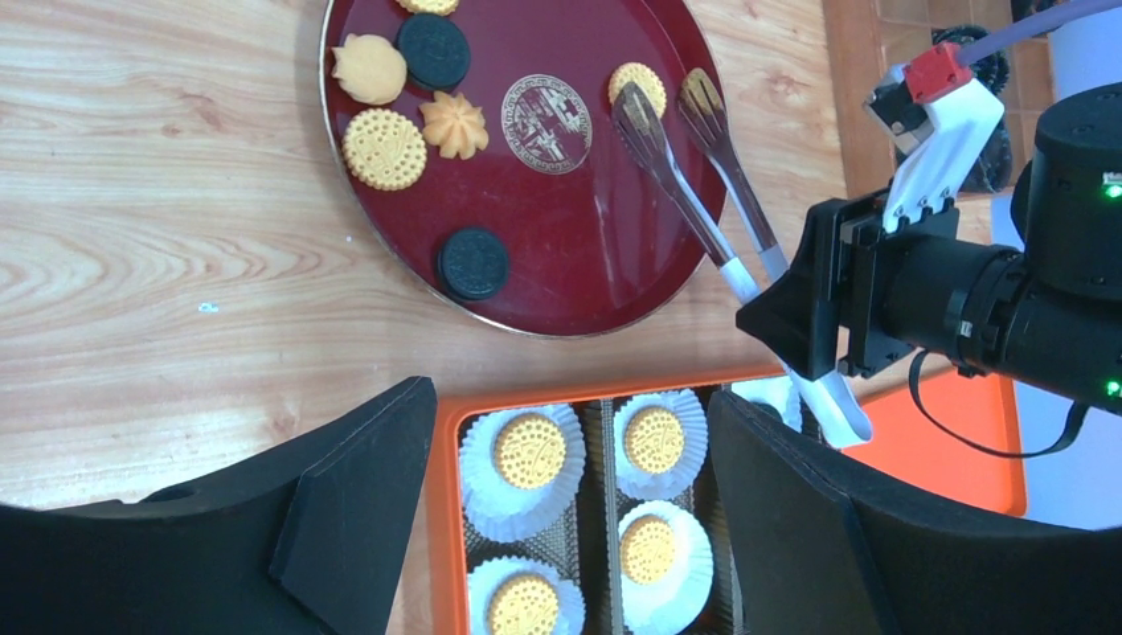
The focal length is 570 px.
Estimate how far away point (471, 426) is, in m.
0.358
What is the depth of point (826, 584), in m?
0.079
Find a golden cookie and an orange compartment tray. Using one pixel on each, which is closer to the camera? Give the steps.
Golden cookie: at (384, 144), depth ≈ 33.6 cm
Orange compartment tray: at (909, 450), depth ≈ 59.9 cm
Compare the depths: 33.6 < 59.9
Closer: golden cookie
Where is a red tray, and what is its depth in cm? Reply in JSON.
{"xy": [590, 228], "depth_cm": 41.6}
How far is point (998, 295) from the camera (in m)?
0.246
